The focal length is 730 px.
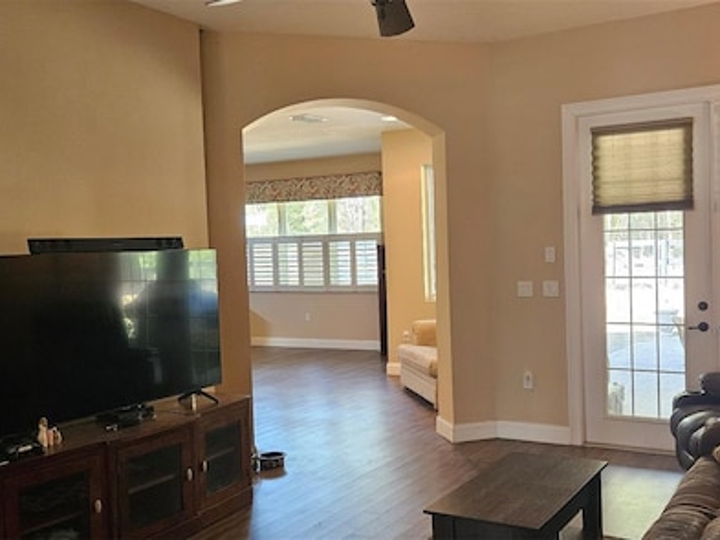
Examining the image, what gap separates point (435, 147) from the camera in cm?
523

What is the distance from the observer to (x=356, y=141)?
8740mm

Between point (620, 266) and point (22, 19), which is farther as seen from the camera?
point (620, 266)

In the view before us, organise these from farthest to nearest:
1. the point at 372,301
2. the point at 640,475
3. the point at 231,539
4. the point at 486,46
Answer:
the point at 372,301 > the point at 486,46 > the point at 640,475 > the point at 231,539

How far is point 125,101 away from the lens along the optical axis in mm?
4108

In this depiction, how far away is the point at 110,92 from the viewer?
402 centimetres

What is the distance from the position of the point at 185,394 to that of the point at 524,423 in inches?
96.2

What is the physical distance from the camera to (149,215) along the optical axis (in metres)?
4.23

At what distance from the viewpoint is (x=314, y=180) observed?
9959 millimetres

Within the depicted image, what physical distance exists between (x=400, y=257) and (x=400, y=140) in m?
1.30

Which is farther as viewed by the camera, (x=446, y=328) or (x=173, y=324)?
(x=446, y=328)

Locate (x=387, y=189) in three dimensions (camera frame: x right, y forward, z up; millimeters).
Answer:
(314, 8153, 904)

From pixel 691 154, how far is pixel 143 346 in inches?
134

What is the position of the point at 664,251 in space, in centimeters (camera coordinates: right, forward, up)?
(196, 457, 12)

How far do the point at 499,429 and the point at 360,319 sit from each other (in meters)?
4.80

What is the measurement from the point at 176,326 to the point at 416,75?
244 centimetres

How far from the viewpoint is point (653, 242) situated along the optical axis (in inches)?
181

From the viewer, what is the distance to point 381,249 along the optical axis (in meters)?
8.94

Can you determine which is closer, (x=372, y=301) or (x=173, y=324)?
(x=173, y=324)

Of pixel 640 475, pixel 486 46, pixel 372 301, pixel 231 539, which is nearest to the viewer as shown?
pixel 231 539

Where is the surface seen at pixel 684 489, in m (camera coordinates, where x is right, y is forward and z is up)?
(1.23, 2.69, -0.84)

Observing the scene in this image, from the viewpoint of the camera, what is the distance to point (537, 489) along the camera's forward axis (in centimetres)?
289

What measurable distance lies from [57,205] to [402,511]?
234cm
